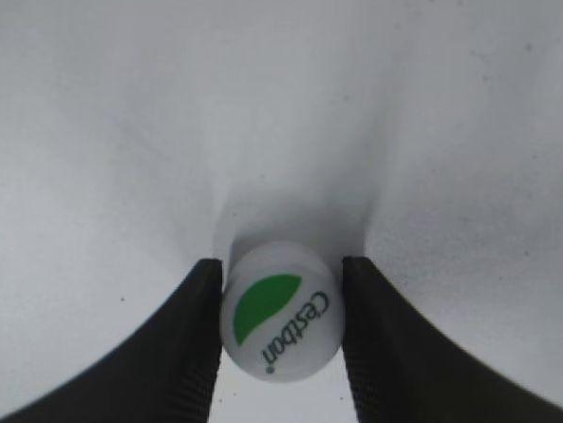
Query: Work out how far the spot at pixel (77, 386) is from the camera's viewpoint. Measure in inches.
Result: About 2.7 inches.
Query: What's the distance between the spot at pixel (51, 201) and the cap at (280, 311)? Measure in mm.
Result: About 65 millimetres.
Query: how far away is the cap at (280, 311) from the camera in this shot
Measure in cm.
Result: About 10.6 centimetres.
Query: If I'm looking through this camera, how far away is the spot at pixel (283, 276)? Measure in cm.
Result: About 10.4 centimetres.
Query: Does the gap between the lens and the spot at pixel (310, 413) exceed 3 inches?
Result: Yes.
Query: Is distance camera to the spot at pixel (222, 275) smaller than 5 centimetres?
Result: No.
